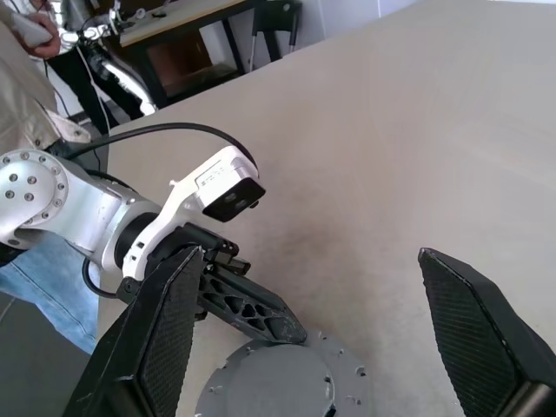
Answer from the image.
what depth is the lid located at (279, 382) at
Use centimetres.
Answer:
About 16.9 centimetres.
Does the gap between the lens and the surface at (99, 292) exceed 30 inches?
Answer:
No.
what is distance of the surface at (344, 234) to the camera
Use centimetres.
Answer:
About 31.9 centimetres.
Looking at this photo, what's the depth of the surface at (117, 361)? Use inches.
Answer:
About 2.4 inches.
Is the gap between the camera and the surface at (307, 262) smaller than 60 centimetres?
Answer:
Yes.
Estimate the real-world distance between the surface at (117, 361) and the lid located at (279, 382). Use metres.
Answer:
About 0.127 metres.
